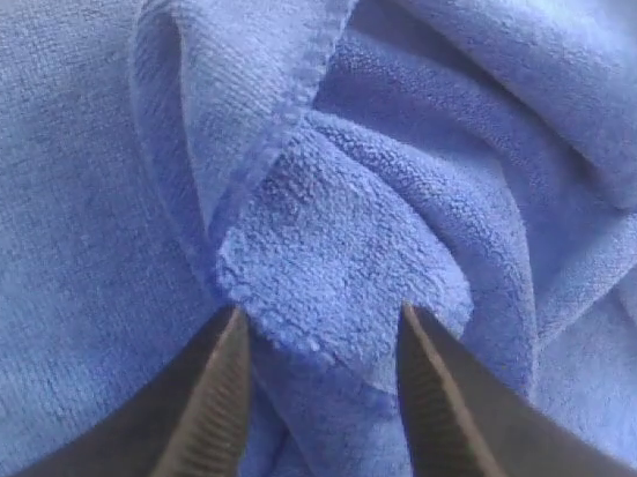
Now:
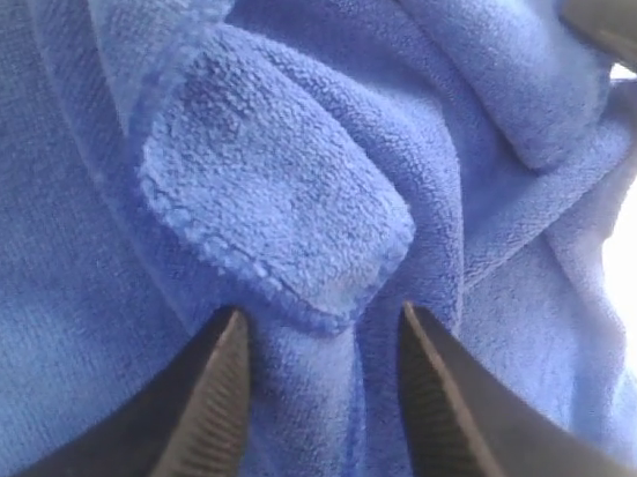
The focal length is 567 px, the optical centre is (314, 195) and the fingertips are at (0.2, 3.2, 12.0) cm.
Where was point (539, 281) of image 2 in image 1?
[611, 337]
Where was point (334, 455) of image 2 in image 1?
out of view
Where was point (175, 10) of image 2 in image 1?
[260, 116]
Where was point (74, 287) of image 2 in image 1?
[169, 353]
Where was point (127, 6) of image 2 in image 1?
[220, 113]
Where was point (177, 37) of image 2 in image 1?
[262, 139]
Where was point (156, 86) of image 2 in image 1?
[244, 181]
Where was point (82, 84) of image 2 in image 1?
[177, 170]
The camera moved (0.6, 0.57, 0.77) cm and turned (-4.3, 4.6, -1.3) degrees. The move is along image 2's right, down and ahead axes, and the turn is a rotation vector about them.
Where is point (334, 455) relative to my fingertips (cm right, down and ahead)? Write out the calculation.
Same point in image 1: out of view, so can't triangulate
Depth ≈ 13.1 cm
Right of the camera = (x - centre x) * depth / focal length = (334 - 314) * 13.1 / 567 = 0.5 cm
Down from the camera = (y - centre y) * depth / focal length = (455 - 195) * 13.1 / 567 = 6.0 cm
Offset = (right, down, depth) - fingertips = (0.5, 6.0, 13.1) - (0.2, 3.2, 12.0) = (0.3, 2.8, 1.1) cm
Between the fingers? no
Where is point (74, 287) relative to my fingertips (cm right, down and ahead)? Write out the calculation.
Same point in image 1: (169, 353)
Lens distortion: small
With the camera's turn undone = (169, 353) rotated by (4.3, -4.6, 1.3) degrees = (119, 307)
Disparity in x = 119 - 74 = 45 px
Pixels from centre = 119 - 314 = -195 px
Depth = (focal length * move right - pixels from centre * move ahead) / disparity = (567 * 0.6 - (-195) * 0.77) / 45 = (340.2 - (-150.15)) / 45 = 490.35 / 45 = 10.9 cm
Right of the camera = (x - centre x) * depth / focal length = (74 - 314) * 10.9 / 567 = -4.6 cm
Down from the camera = (y - centre y) * depth / focal length = (287 - 195) * 10.9 / 567 = 1.8 cm
Offset = (right, down, depth) - fingertips = (-4.6, 1.8, 10.9) - (0.2, 3.2, 12.0) = (-4.8, -1.4, -1.1) cm
Between the fingers? maybe
